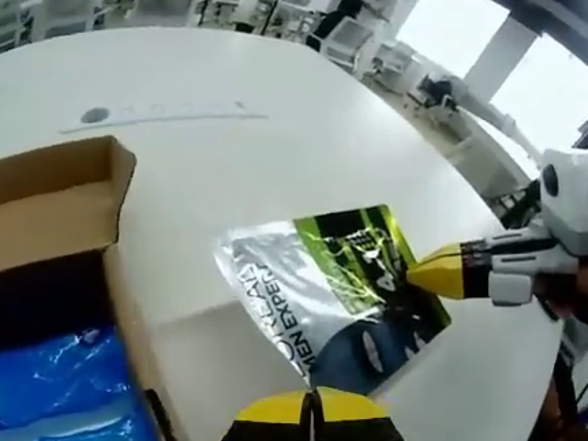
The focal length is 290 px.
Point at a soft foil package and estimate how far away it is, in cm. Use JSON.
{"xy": [321, 281], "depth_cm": 17.4}
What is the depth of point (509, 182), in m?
1.681
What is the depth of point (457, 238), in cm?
39.2
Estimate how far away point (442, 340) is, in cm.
26.4
